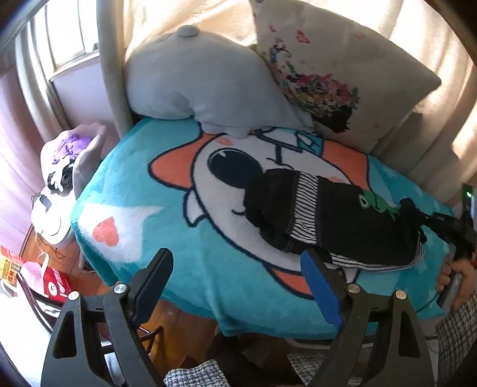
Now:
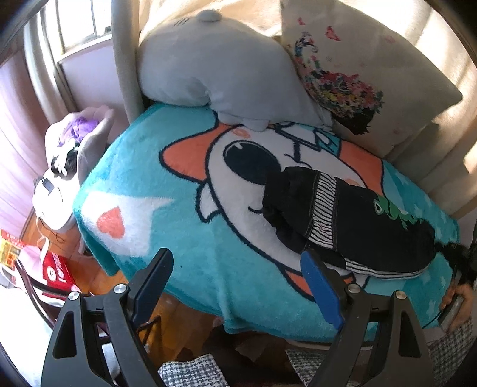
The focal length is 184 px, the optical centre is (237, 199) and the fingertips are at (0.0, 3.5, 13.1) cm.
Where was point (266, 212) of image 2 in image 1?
[247, 214]
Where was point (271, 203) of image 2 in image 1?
[253, 205]
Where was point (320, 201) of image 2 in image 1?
[302, 200]
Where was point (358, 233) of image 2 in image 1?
[344, 228]
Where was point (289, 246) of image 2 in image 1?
[273, 245]
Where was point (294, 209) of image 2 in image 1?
[275, 208]
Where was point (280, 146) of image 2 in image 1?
[262, 150]
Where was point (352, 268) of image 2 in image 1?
[340, 263]
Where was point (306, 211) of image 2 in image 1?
[287, 210]
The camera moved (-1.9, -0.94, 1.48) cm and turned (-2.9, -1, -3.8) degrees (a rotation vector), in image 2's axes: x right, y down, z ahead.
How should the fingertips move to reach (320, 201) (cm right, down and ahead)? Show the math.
Same point in image 1: (302, 200)
Lens distortion: too large to triangulate
Depth ~ 25.2 cm
Right of the camera ~ 12.4 cm
Down from the camera ~ 0.4 cm
From the fingertips = (right, down, depth) - fingertips = (12.4, 0.4, 25.2) - (0.0, 3.5, 13.1) = (12.4, -3.1, 12.1) cm
Would closing now pinch that exact spot? no
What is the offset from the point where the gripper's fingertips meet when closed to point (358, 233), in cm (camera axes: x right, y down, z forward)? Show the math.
Same point in image 1: (344, 228)
Lens distortion: too large to triangulate
Depth ~ 24.2 cm
Right of the camera ~ 19.4 cm
Down from the camera ~ 5.5 cm
From the fingertips = (right, down, depth) - fingertips = (19.4, 5.5, 24.2) - (0.0, 3.5, 13.1) = (19.4, 2.0, 11.1) cm
Would closing now pinch that exact spot? no
